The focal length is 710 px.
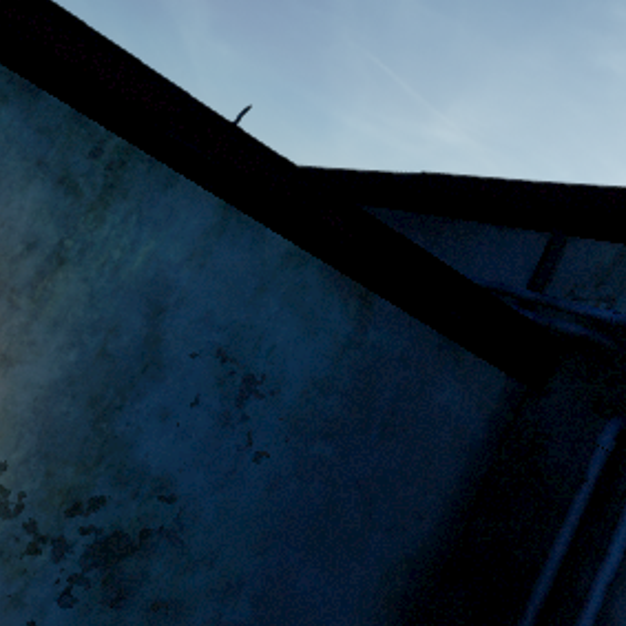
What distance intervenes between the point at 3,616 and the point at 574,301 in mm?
2805

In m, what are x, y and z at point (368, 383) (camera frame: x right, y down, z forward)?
(0.21, 0.27, 3.23)

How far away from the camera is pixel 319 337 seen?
3.07 m

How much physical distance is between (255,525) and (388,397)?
2.54ft

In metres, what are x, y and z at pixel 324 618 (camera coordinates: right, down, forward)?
(0.01, 1.25, 3.37)

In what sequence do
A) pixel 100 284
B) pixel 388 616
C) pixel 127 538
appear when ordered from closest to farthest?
1. pixel 100 284
2. pixel 127 538
3. pixel 388 616

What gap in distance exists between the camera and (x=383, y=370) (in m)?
3.26

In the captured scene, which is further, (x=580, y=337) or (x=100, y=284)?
(x=580, y=337)

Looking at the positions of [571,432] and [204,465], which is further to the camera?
[571,432]

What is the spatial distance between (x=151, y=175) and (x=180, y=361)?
732 millimetres

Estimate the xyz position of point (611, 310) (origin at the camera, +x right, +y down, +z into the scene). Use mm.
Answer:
(1265, -52, 3335)

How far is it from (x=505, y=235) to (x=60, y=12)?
9.32ft

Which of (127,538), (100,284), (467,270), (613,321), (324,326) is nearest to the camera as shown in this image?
(100,284)

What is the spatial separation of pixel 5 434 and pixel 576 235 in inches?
112

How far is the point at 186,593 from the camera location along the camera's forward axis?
3032 mm

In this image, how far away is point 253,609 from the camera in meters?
3.19

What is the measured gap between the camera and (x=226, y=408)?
294cm

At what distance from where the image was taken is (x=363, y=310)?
3.15 meters

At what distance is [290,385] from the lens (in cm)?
305

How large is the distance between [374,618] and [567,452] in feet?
3.64

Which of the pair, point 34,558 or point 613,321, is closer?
point 34,558

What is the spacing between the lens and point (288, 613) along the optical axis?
328 cm

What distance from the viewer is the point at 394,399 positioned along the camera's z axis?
3.32 m
